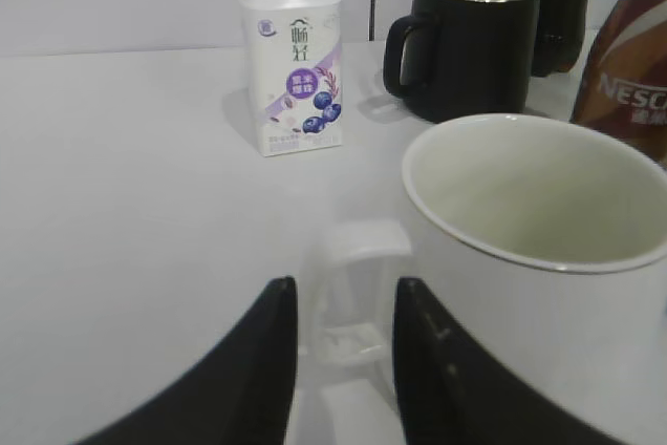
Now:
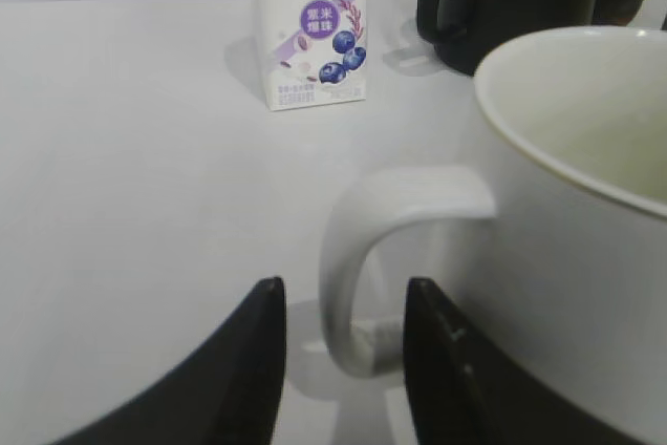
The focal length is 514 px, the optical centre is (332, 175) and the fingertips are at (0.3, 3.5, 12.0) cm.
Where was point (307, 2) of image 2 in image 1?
[292, 71]
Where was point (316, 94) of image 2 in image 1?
[300, 143]
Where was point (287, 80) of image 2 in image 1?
[276, 131]
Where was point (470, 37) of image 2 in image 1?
[429, 90]
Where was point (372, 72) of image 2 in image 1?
[348, 122]
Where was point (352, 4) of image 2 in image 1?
[329, 71]
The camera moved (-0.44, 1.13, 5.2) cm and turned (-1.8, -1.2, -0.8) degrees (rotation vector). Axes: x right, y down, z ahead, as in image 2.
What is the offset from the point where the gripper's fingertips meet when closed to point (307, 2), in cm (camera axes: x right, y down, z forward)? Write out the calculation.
Same point in image 1: (292, 71)
Lens distortion: small
With the camera's turn undone = (292, 71) rotated by (1.8, 1.2, 0.8) degrees = (304, 54)
Parallax in y = 54 - 2 = 52 px
Pixels from centre = 54 - 175 = -121 px
Depth = (focal length · move down - pixels from centre · move ahead) / parallax = (514 · 1.13 - (-121) · 5.2) / 52 = (580.82 - (-629.2)) / 52 = 1210.02 / 52 = 23.3 cm
Right of the camera = (x - centre x) · depth / focal length = (307 - 332) · 23.3 / 514 = -1.1 cm
Down from the camera = (y - centre y) · depth / focal length = (2 - 175) · 23.3 / 514 = -7.8 cm
From the fingertips = (right, down, depth) - fingertips = (-1.1, -7.8, 23.3) - (0.3, 3.5, 12.0) = (-1.4, -11.3, 11.3) cm
Between the fingers? no
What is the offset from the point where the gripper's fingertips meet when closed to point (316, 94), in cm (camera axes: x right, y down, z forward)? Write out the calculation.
Same point in image 1: (300, 143)
Lens distortion: small
With the camera's turn undone = (300, 143) rotated by (1.8, 1.2, 0.8) degrees = (311, 126)
Parallax in y = 126 - 94 = 32 px
Pixels from centre = 126 - 175 = -49 px
Depth = (focal length · move down - pixels from centre · move ahead) / parallax = (514 · 1.13 - (-49) · 5.2) / 32 = (580.82 - (-254.8)) / 32 = 835.62 / 32 = 26.1 cm
Right of the camera = (x - centre x) · depth / focal length = (316 - 332) · 26.1 / 514 = -0.8 cm
Down from the camera = (y - centre y) · depth / focal length = (94 - 175) · 26.1 / 514 = -4.1 cm
From the fingertips = (right, down, depth) - fingertips = (-0.8, -4.1, 26.1) - (0.3, 3.5, 12.0) = (-1.1, -7.6, 14.1) cm
Between the fingers? no
